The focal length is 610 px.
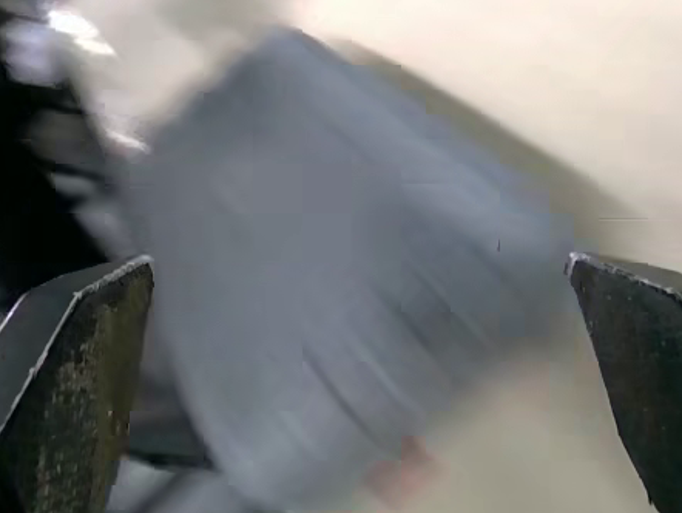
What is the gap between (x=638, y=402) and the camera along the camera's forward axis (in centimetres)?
8.2

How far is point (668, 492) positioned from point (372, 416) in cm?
10.2

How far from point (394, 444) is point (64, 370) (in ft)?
0.424

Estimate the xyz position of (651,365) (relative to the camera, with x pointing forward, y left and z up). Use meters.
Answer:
(0.079, -0.039, -0.014)

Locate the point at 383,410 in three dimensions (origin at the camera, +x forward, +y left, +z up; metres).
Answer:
(0.171, -0.011, -0.043)

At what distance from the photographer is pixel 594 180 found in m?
0.184

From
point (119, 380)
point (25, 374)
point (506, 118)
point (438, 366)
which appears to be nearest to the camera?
point (25, 374)

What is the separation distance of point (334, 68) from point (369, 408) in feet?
0.508

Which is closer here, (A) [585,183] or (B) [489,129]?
(A) [585,183]

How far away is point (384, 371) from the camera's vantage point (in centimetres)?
17.6

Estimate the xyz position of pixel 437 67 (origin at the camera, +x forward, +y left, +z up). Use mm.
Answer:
(248, -39, 78)

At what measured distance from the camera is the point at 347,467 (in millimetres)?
177

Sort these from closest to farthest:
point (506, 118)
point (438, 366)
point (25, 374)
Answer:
point (25, 374)
point (438, 366)
point (506, 118)

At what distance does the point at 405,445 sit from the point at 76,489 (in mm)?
125

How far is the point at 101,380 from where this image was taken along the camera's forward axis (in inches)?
2.84

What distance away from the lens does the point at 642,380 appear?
81mm

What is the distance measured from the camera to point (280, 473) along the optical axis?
0.177m

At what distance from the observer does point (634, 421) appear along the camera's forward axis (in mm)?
83

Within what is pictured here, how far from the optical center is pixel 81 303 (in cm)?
6.9

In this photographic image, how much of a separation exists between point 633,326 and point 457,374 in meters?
0.092

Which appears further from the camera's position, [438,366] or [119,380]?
[438,366]

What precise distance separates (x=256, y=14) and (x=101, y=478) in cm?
35.4

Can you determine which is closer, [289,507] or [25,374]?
[25,374]
